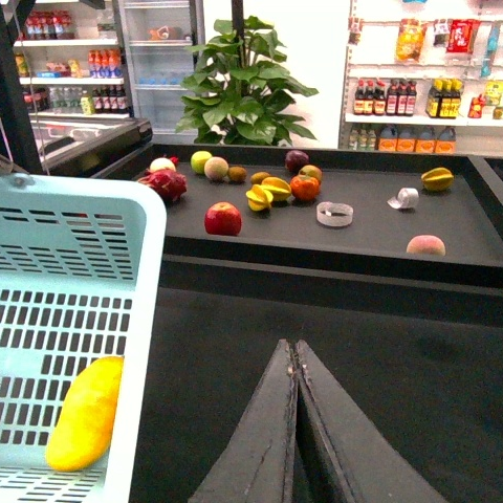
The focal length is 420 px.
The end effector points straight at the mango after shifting 0.178 m to the left and 0.287 m down.
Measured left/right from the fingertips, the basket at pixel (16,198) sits 0.217 m to the left.
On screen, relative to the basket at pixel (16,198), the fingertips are lower.
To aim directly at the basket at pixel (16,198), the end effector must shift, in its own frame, down.
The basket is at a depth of 0.373 m.
